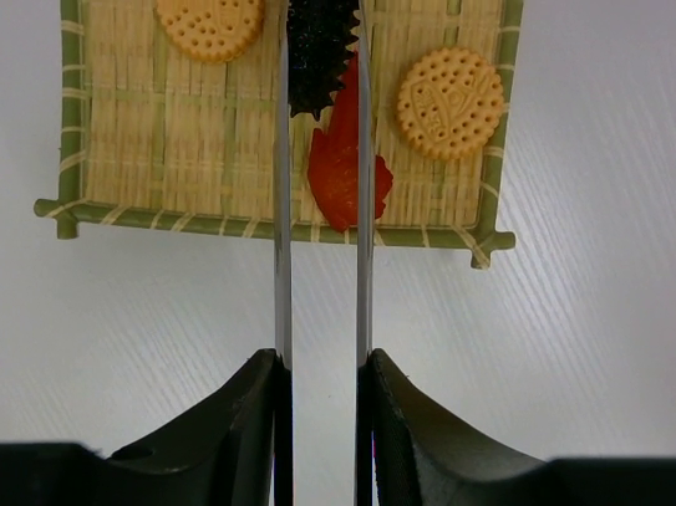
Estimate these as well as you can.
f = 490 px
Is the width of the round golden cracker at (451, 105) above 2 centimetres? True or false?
True
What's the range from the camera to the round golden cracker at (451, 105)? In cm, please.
21.8
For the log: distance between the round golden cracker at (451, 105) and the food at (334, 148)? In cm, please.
5.6
